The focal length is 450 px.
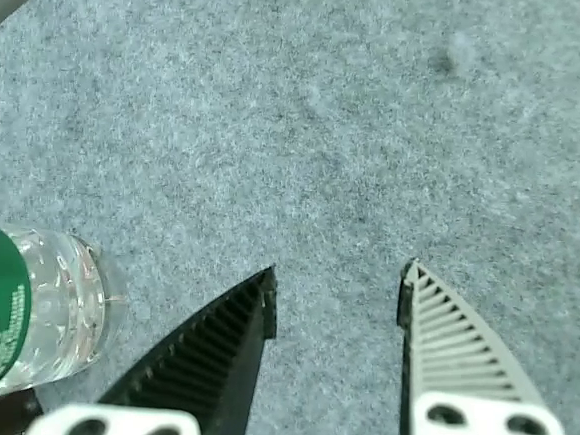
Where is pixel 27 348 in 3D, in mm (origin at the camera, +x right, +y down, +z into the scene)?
(-87, 43, 152)

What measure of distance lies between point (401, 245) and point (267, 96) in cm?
9.3

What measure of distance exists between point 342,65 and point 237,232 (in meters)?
0.09

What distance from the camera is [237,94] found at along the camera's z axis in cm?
21.6

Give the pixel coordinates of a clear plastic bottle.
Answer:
[31, 312]

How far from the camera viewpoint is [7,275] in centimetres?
14.5

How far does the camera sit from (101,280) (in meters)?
0.19

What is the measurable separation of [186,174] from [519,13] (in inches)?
6.43

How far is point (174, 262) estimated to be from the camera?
0.689 feet

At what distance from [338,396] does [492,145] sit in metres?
0.12

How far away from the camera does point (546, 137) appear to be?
18.0 centimetres

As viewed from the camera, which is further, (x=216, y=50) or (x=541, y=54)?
(x=216, y=50)

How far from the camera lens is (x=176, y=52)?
22.7 centimetres

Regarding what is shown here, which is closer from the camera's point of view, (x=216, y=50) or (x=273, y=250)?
(x=273, y=250)

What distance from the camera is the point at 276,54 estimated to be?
0.21 metres

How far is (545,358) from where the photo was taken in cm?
16.9

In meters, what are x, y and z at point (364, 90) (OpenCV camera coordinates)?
(0.033, -0.057, 0.201)
